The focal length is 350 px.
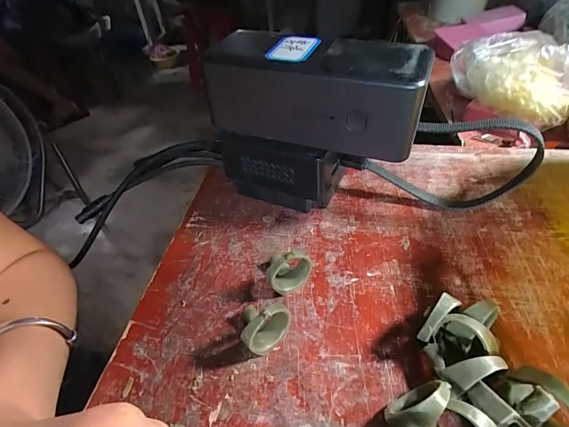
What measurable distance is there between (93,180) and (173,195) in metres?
0.530

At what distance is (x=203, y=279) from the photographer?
0.690 ft

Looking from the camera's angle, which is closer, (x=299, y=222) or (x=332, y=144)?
(x=332, y=144)

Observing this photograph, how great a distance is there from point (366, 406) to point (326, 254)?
3.47 inches

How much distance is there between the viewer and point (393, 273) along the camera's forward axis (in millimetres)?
205

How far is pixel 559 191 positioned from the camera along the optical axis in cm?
24.7

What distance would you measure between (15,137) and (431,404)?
1.521 meters

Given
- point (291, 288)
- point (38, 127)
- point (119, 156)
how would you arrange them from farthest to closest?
point (119, 156) → point (38, 127) → point (291, 288)

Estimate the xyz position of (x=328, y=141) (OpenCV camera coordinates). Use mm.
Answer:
(26, -42, 205)

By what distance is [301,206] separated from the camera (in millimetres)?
244

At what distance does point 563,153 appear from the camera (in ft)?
0.913

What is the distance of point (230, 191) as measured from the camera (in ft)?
0.891

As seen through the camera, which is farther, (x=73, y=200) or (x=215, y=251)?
(x=73, y=200)

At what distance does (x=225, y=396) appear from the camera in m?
0.162

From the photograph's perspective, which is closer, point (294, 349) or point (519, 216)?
point (294, 349)

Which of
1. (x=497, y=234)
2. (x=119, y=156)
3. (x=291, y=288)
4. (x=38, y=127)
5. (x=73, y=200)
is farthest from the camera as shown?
(x=119, y=156)

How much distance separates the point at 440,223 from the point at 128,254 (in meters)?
1.224

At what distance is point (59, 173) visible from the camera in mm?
1496

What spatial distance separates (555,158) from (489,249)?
0.401ft

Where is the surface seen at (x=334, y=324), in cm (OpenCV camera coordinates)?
(2.7, 5.9, 18.4)

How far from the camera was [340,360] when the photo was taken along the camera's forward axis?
0.171 meters

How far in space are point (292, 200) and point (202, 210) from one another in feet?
0.220

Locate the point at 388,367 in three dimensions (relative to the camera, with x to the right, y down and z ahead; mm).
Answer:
(50, 74, 167)
